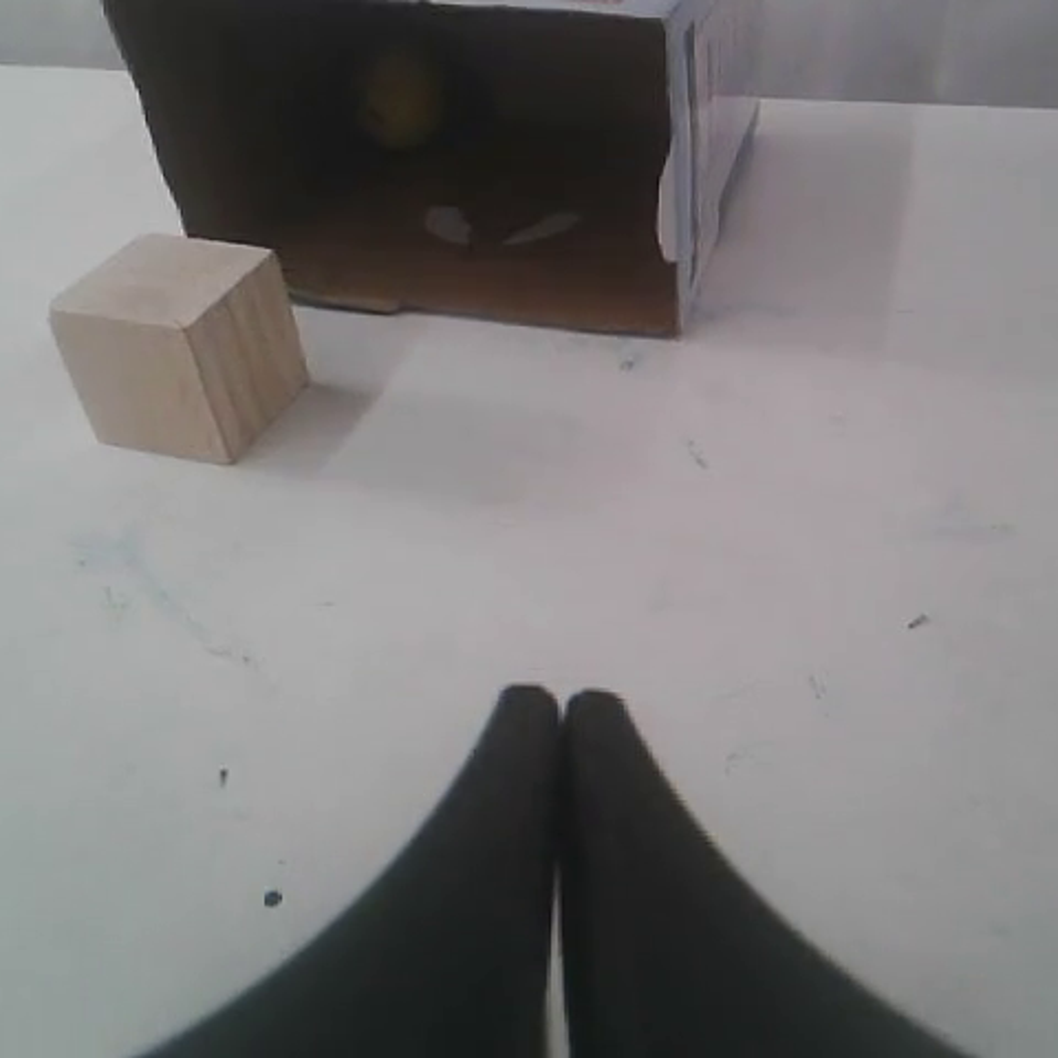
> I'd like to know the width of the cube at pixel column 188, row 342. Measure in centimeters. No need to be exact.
9
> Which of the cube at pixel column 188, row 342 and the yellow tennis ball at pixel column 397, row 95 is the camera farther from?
yellow tennis ball
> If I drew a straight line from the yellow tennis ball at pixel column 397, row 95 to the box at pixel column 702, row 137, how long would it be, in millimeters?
230
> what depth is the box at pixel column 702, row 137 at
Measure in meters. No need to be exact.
0.46
